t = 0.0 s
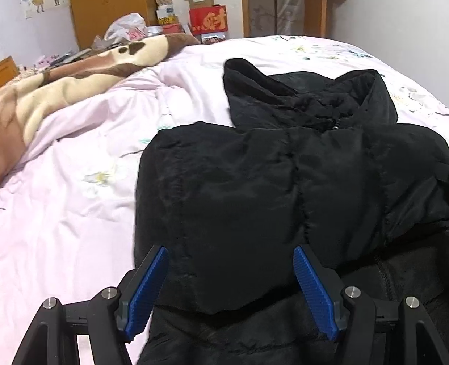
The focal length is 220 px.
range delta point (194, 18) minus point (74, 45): 344 millimeters
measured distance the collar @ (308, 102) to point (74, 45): 2429 millimeters
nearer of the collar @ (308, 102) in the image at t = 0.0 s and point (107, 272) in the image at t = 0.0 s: Point (107, 272) in the image at t = 0.0 s
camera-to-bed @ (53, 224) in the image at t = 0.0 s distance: 282 millimeters
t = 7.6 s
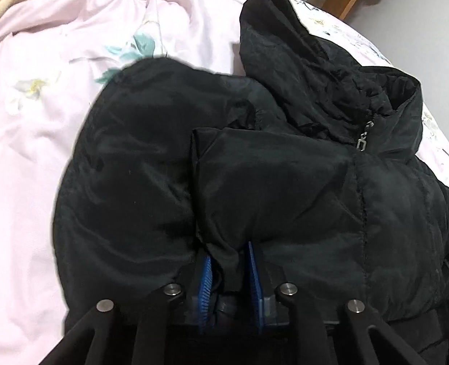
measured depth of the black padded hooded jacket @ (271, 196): 113 millimeters
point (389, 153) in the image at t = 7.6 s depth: 216 millimeters
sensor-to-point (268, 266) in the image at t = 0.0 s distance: 157 millimeters
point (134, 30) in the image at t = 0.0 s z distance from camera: 1351 millimeters
